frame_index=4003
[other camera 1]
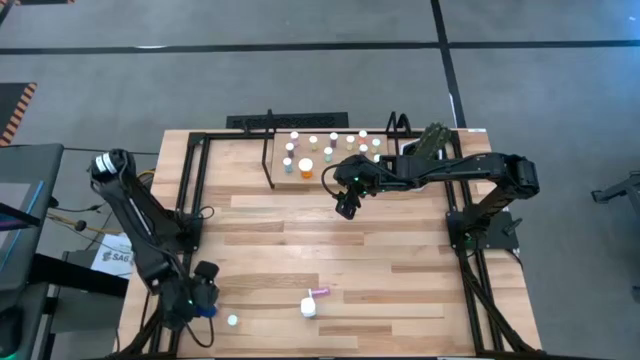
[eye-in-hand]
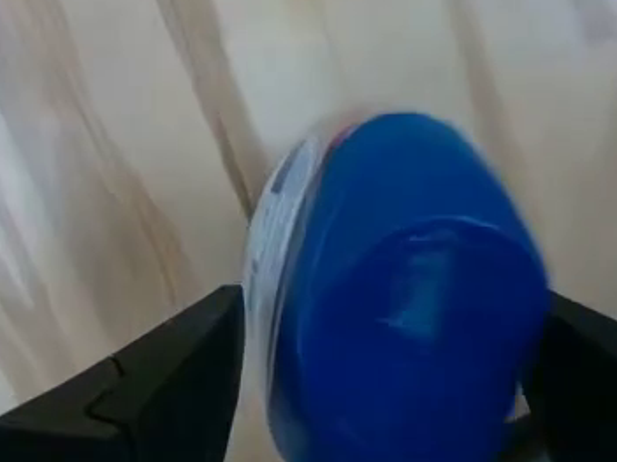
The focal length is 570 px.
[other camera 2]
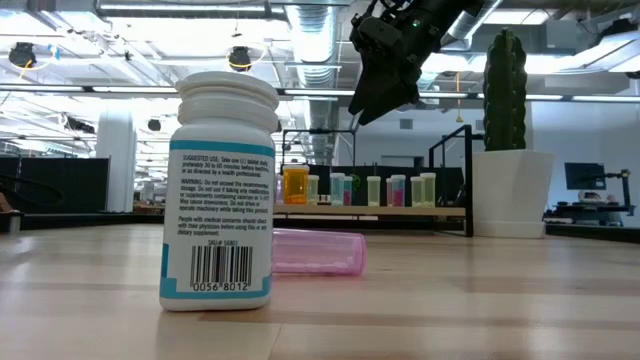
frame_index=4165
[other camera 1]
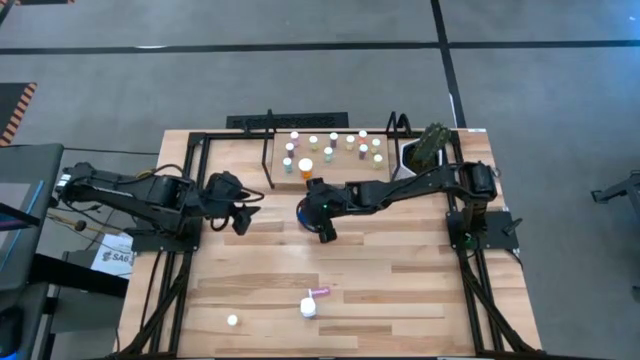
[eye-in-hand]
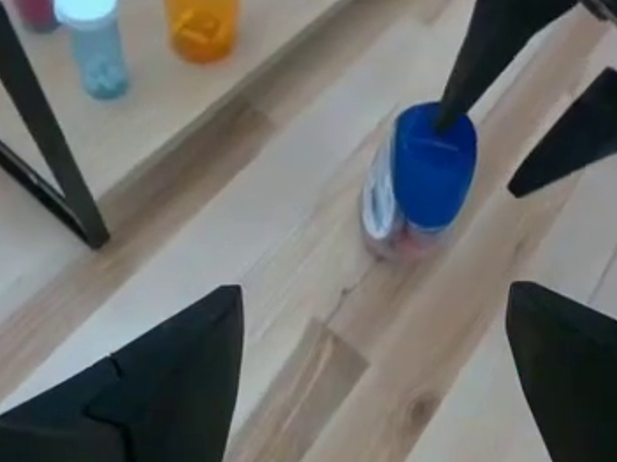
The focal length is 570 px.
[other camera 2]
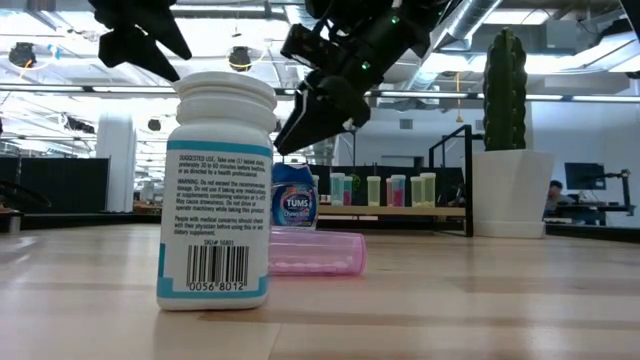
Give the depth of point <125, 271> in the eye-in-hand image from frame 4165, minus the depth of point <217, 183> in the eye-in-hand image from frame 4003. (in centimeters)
15.6 centimetres

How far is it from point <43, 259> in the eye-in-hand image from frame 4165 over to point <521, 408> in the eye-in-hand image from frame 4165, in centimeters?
27.9 centimetres

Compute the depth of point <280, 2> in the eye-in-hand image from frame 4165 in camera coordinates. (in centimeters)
35.3 centimetres

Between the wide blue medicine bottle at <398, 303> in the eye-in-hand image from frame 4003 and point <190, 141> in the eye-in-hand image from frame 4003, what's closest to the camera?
the wide blue medicine bottle at <398, 303> in the eye-in-hand image from frame 4003

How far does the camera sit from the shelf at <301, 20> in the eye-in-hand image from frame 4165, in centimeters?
35.0 centimetres

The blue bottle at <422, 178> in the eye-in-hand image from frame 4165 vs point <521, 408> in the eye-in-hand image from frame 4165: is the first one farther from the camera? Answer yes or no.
no

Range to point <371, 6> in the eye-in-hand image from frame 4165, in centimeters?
42.7 centimetres

